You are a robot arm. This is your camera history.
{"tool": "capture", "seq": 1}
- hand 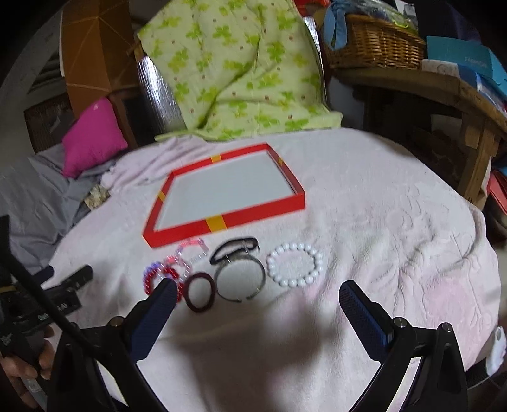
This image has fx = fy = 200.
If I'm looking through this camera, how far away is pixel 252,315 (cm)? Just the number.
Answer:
18.4
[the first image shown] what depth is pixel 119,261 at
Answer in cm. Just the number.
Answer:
28.2
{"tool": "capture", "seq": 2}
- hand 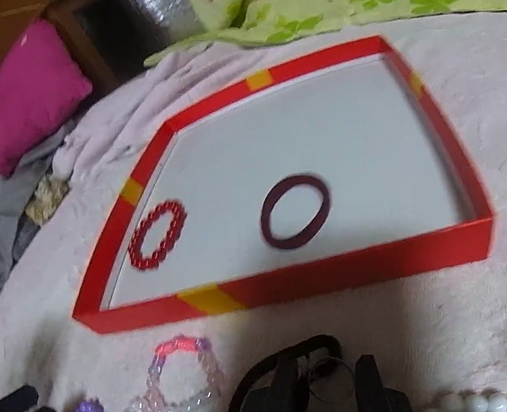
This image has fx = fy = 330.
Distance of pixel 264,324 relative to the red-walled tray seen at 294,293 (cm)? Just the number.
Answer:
2.4
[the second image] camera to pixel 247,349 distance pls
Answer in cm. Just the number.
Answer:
14.9
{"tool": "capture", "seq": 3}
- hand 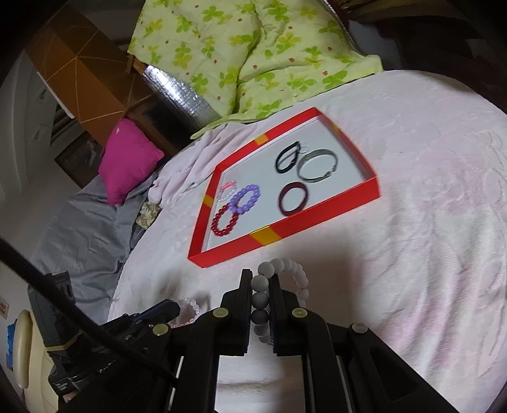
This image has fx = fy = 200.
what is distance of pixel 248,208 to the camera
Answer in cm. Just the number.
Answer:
29.1
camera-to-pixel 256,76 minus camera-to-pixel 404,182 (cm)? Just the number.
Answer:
47.9
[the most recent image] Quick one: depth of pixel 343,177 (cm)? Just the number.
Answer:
21.8
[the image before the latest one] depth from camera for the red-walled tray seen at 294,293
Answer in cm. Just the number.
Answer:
14.7
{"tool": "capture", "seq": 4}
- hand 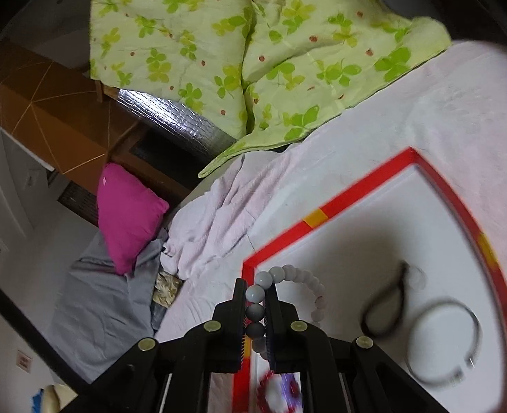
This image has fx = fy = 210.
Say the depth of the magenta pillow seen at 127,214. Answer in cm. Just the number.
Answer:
67.3
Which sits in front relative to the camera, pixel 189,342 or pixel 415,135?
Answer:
pixel 189,342
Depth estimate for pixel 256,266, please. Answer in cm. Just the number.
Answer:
29.9
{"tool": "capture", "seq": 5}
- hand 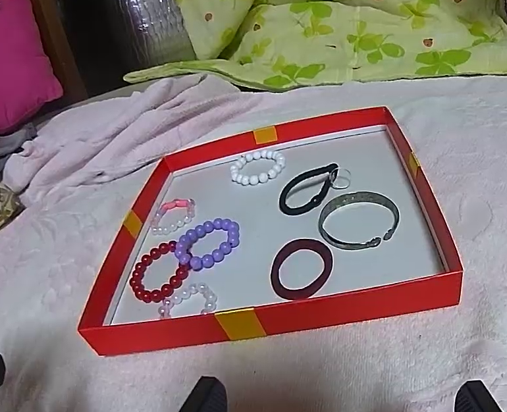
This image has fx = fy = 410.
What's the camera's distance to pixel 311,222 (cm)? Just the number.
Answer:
32.4
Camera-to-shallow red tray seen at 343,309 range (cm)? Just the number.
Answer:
22.7
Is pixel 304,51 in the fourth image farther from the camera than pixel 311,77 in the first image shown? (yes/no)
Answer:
no
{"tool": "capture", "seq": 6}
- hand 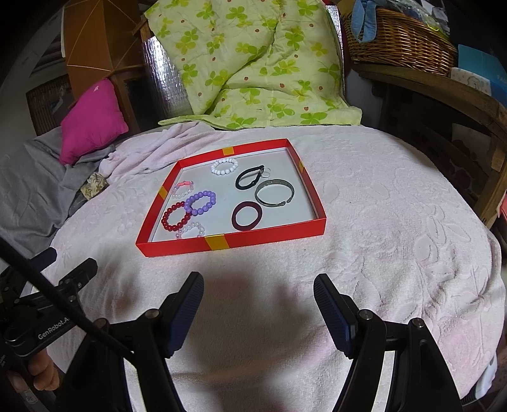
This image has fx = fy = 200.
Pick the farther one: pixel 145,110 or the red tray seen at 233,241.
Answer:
pixel 145,110
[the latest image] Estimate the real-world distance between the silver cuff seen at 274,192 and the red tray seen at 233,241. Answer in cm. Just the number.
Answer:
11.8
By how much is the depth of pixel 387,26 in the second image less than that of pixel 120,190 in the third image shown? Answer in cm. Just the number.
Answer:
32.7
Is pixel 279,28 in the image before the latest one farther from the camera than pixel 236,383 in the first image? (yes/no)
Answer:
yes
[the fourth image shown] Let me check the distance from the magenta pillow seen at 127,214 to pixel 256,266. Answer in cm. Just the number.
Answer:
59.6
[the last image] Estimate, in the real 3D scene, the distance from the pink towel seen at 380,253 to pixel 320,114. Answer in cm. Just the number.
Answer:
54.5
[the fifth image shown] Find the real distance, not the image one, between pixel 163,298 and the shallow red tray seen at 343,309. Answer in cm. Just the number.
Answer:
14.4
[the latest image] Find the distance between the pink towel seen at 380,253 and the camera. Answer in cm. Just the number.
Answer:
21.0
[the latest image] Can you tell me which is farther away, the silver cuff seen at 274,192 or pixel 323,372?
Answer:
silver cuff seen at 274,192
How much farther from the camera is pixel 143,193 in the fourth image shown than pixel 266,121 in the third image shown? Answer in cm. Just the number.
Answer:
13.4
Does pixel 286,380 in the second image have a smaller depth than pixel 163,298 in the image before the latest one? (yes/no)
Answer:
yes
